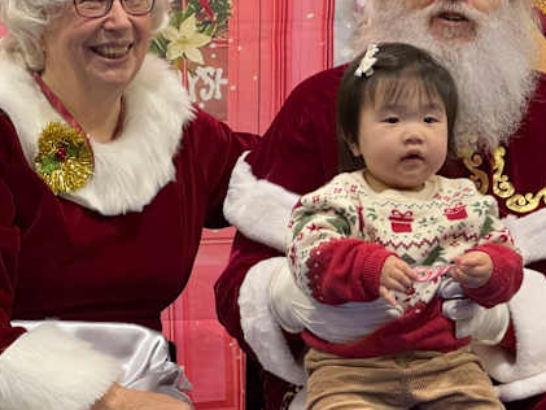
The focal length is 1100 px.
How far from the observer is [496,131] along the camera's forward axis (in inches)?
99.8

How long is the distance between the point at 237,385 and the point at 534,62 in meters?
1.52

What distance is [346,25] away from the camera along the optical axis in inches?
139

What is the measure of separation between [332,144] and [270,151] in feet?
0.52

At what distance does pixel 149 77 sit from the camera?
267cm

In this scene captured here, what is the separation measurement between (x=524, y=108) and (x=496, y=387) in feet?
2.23

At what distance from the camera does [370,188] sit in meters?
2.20

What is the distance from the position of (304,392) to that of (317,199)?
0.48 m

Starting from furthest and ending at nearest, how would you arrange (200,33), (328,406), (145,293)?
1. (200,33)
2. (145,293)
3. (328,406)

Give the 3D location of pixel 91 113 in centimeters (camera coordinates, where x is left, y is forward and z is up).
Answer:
(41, 251, 21)

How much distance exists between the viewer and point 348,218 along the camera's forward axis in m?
2.08

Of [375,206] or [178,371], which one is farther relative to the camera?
[178,371]

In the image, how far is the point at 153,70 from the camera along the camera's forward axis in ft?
8.85

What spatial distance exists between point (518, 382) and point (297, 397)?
47 cm

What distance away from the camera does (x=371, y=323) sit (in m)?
2.09

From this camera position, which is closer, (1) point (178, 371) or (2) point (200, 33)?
(1) point (178, 371)

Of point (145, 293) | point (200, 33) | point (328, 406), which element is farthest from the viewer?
point (200, 33)

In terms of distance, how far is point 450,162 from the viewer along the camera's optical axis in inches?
100

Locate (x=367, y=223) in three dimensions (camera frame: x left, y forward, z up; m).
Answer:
(-0.18, 2.11, -0.04)

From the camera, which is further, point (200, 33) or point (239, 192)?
point (200, 33)

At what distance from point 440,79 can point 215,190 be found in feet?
2.47

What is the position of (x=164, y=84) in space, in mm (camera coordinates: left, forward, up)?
(264, 2668, 291)

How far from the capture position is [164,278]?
8.19 ft
